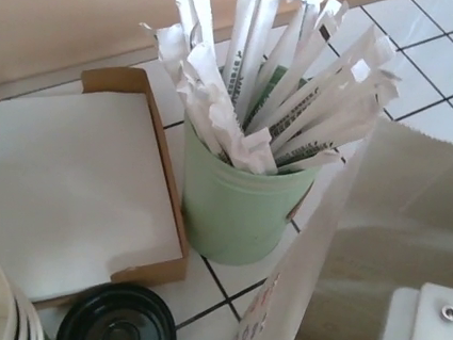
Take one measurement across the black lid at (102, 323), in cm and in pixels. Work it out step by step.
Real size ≈ 8.3 cm
Edges: (57, 336), (167, 307)
Apparent size = √((167 − 57)² + (336 − 307)²) = 114 px
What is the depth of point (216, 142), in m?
0.255
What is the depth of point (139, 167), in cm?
40.0
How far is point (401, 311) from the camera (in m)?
0.150
